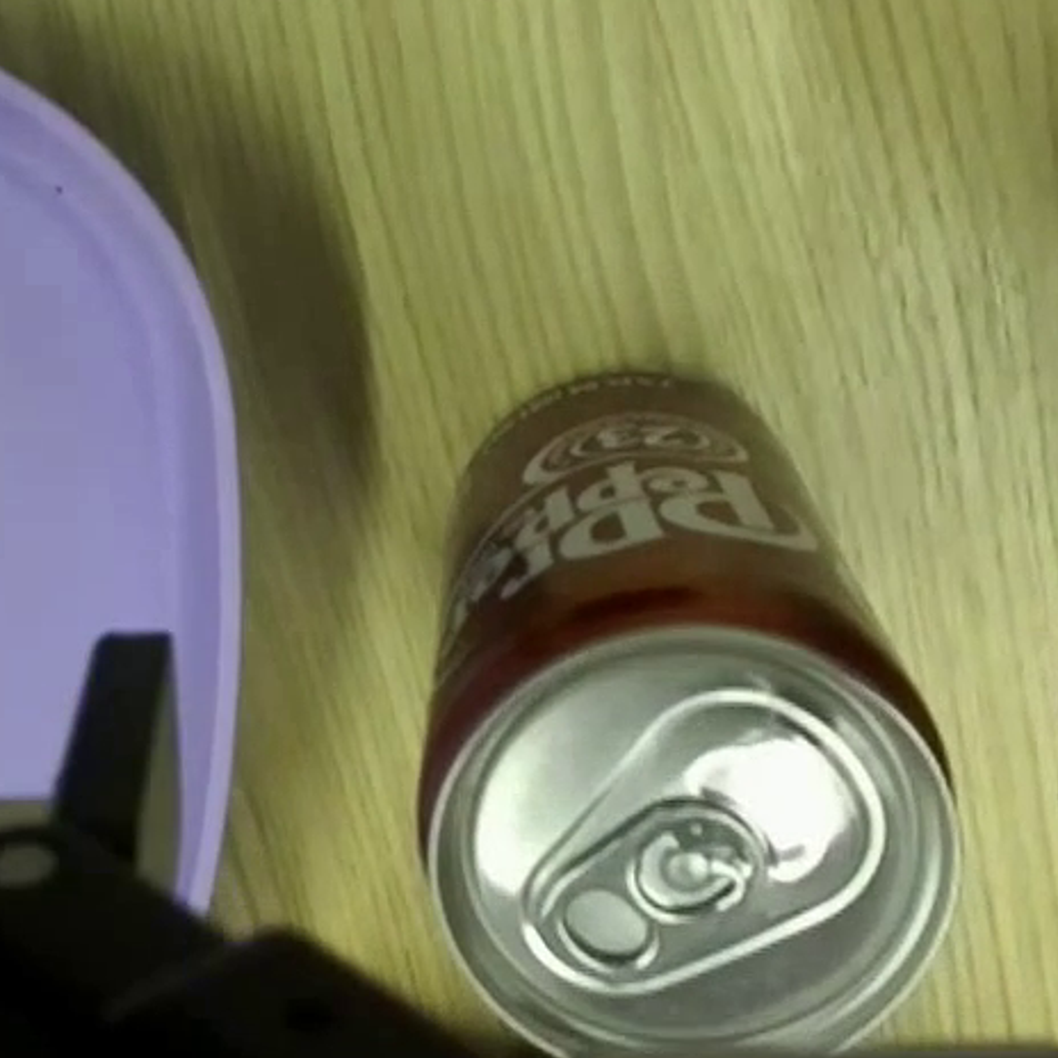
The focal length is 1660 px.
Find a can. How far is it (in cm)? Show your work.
Location: (687, 799)
Endpoints: (429, 719), (923, 706)
Apparent size = √((923 − 429)² + (719 − 706)²) = 494 px
True size ≈ 5.1 cm
Distance from the camera = focal length × true size ÷ apparent size = 1660 × 5.1 ÷ 494 = 17.1 cm
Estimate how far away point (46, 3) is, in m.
0.255
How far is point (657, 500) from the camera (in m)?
0.197
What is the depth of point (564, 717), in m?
0.170
